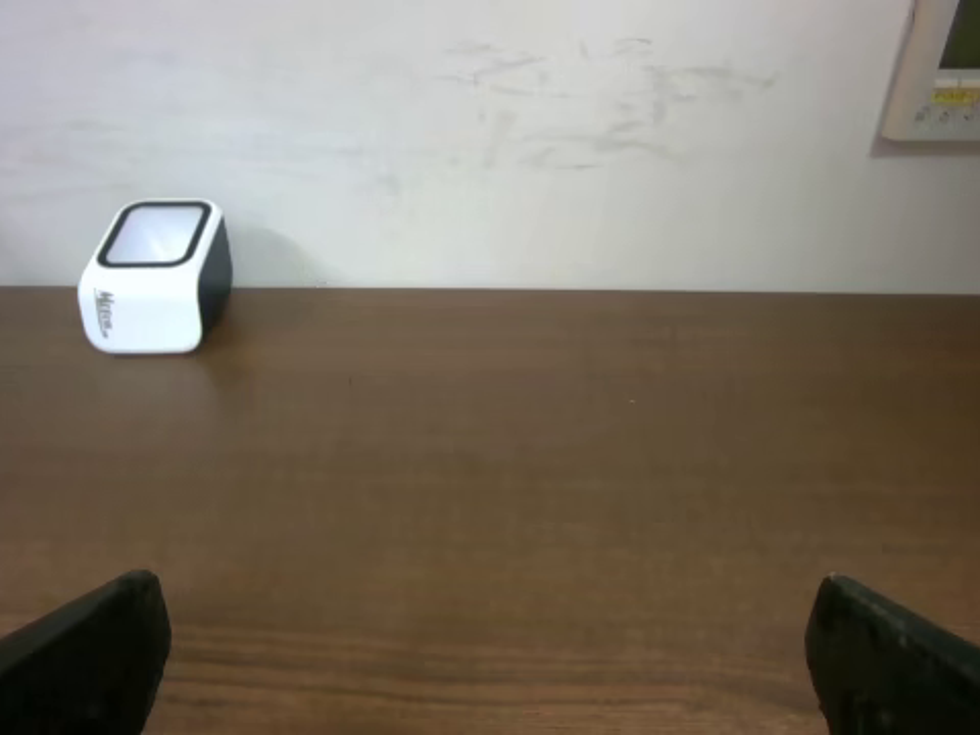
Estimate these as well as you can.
To grasp the white barcode scanner, what opening width is needed?
A: 4.5 inches B: 8.2 inches
A
